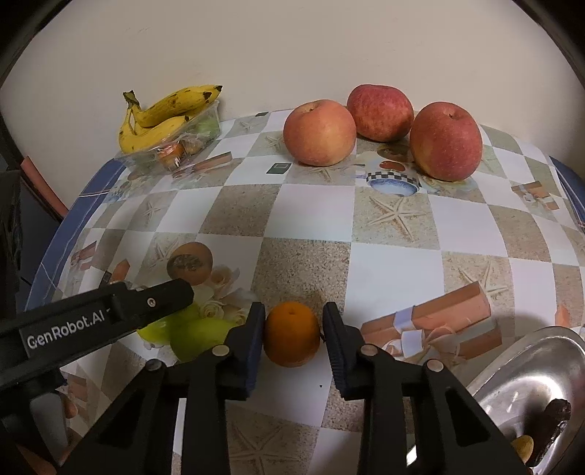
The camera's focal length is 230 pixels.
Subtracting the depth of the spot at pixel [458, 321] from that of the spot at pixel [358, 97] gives 8.5 cm.
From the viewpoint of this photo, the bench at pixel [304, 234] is 16.7 cm away.
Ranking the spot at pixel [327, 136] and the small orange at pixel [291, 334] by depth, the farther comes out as the spot at pixel [327, 136].
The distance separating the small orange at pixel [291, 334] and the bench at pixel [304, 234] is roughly 8.6 cm.
